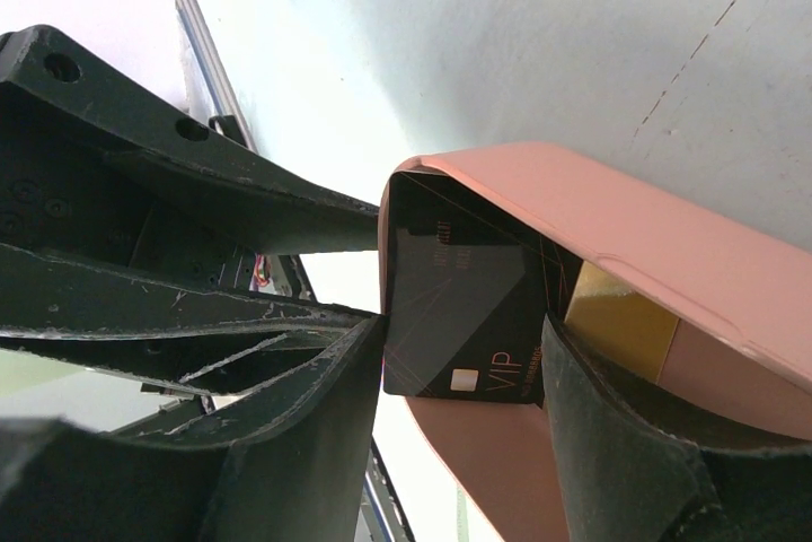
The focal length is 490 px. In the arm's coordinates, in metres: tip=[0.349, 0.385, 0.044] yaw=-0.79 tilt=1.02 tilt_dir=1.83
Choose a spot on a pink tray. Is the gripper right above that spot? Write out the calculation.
Pink tray: pixel (717, 271)
Where the gripper would land: (461, 326)
Error right in the picture: about 0.069 m
Error up in the picture: about 0.046 m
Picture right, in the arm's axes = (cos(yaw), sin(yaw)) = (cos(-0.79), sin(-0.79)) = (0.704, -0.710)
Picture up, in the arm's axes = (-sin(yaw), cos(yaw)) = (0.710, 0.704)
Move = error right * picture right + error up * picture up = 0.069 * (0.704, -0.710) + 0.046 * (0.710, 0.704) = (0.081, -0.017) m
New position = tip + move = (0.349, 0.385) + (0.081, -0.017) = (0.430, 0.368) m
Distance to move = sqrt(0.081^2 + (-0.017)^2) = 0.083 m
Lined up (within 0.02 m)? 0.083 >= 0.02, so no
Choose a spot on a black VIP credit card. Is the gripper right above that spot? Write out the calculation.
Black VIP credit card: pixel (459, 304)
Where the gripper would land: (461, 326)
Error right in the picture: about -0.001 m
Error up in the picture: about 0.008 m
Picture right, in the arm's axes = (cos(yaw), sin(yaw)) = (cos(-0.79), sin(-0.79)) = (0.704, -0.710)
Picture up, in the arm's axes = (-sin(yaw), cos(yaw)) = (0.710, 0.704)
Move = error right * picture right + error up * picture up = -0.001 * (0.704, -0.710) + 0.008 * (0.710, 0.704) = (0.005, 0.006) m
New position = tip + move = (0.349, 0.385) + (0.005, 0.006) = (0.354, 0.391) m
Distance to move = sqrt(0.005^2 + 0.006^2) = 0.008 m
Lined up (within 0.02 m)? 0.008 < 0.02, so yes
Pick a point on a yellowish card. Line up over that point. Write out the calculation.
Yellowish card: pixel (621, 322)
Where the gripper would land: (461, 326)
Error right in the picture: about 0.044 m
Error up in the picture: about 0.017 m
Picture right, in the arm's axes = (cos(yaw), sin(yaw)) = (cos(-0.79), sin(-0.79)) = (0.704, -0.710)
Picture up, in the arm's axes = (-sin(yaw), cos(yaw)) = (0.710, 0.704)
Move = error right * picture right + error up * picture up = 0.044 * (0.704, -0.710) + 0.017 * (0.710, 0.704) = (0.043, -0.019) m
New position = tip + move = (0.349, 0.385) + (0.043, -0.019) = (0.392, 0.366) m
Distance to move = sqrt(0.043^2 + (-0.019)^2) = 0.047 m
Already lined up (within 0.02 m)? 0.047 >= 0.02, so no
